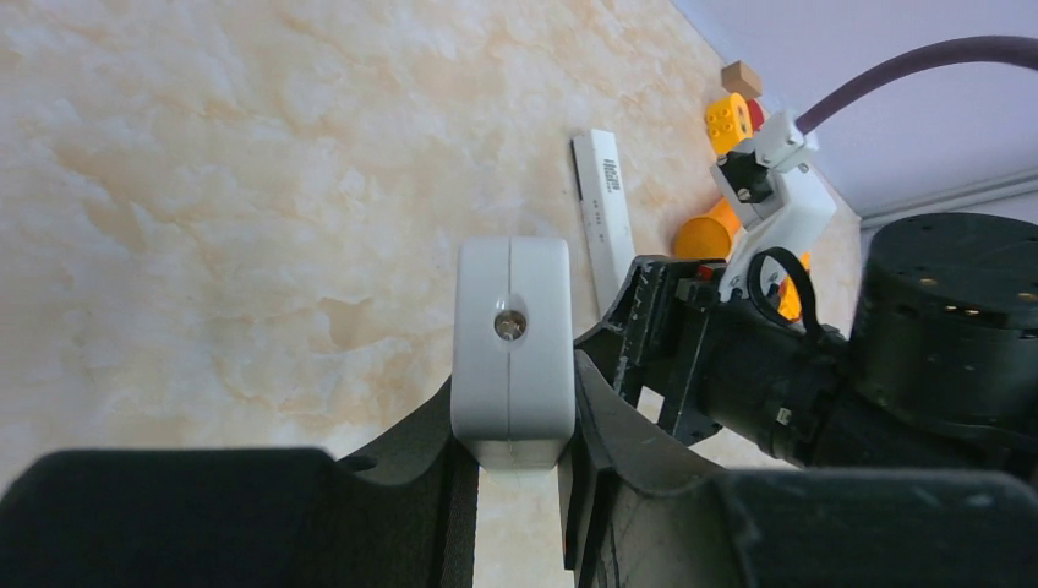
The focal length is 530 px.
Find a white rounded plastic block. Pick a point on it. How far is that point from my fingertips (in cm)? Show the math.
Where the fingertips would meet: pixel (527, 363), depth ≈ 14.9 cm
White rounded plastic block: pixel (513, 401), depth ≈ 9.1 cm
Ahead = object depth - fingertip depth = 9.1 - 14.9 = -5.8 cm
Right of the fingertips ≈ -0.2 cm
Down from the fingertips ≈ -0.1 cm
Distance = √(ahead² + right² + down²) = √((-5.8)² + (-0.2)² + (-0.1)²) = 5.8 cm
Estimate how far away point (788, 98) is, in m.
0.711
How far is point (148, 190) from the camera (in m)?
0.235
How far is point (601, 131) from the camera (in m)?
0.417
